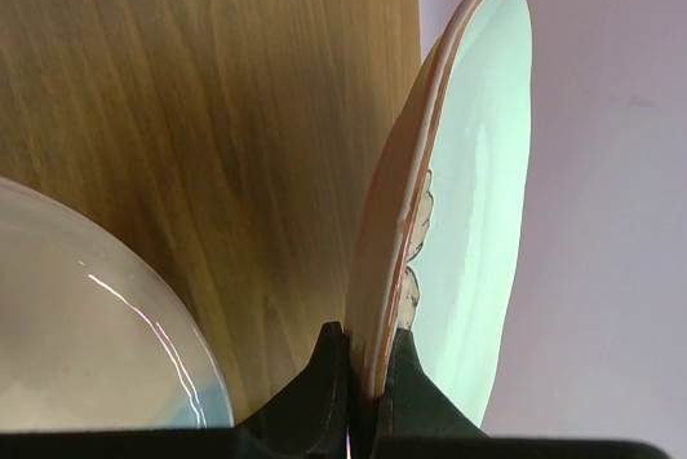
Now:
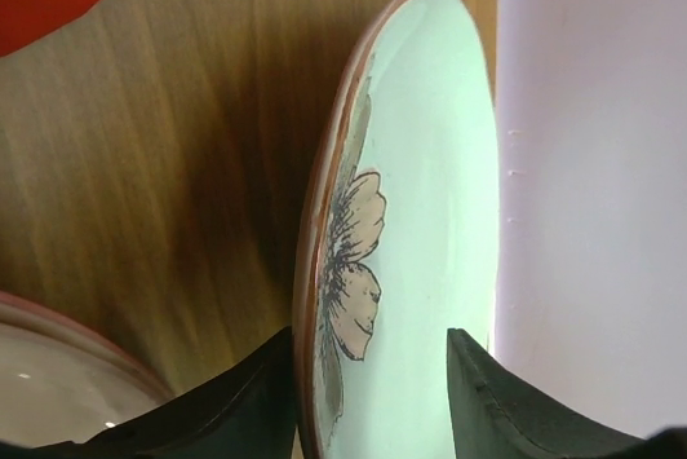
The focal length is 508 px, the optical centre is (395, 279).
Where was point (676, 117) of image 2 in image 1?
[572, 49]
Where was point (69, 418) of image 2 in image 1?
[84, 285]
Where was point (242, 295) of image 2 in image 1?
[211, 208]
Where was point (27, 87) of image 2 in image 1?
[15, 6]
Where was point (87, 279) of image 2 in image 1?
[78, 184]
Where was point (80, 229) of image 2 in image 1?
[69, 138]
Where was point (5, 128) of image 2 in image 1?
out of view
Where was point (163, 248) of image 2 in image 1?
[141, 161]
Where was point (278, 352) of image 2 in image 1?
on the gripper
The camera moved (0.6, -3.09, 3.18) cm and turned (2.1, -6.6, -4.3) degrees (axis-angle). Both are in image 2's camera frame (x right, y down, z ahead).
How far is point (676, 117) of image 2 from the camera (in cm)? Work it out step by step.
Same point in image 1: (572, 49)
Lens distortion: small
Corrected for the turn = (572, 49) rotated by (-2.1, 6.6, 4.3) degrees = (654, 77)
Shift in y = 77 - 117 = -40 px
Pixels from centre = 77 - 279 = -202 px
Depth = (focal length * move down - pixels from centre * move ahead) / shift = (508 * (-3.09) - (-202) * 3.18) / (-40) = (-1569.72 - (-642.36)) / (-40) = -927.36 / (-40) = 23.2 cm
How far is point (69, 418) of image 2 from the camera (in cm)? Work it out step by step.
Same point in image 1: (84, 285)
Lens distortion: small
Corrected for the turn = (84, 285) rotated by (-2.1, 6.6, 4.3) degrees = (159, 283)
Shift in y = 283 - 418 = -135 px
Pixels from centre = 283 - 279 = 4 px
Depth = (focal length * move down - pixels from centre * move ahead) / shift = (508 * (-3.09) - 4 * 3.18) / (-135) = (-1569.72 - 12.72) / (-135) = -1582.44 / (-135) = 11.7 cm
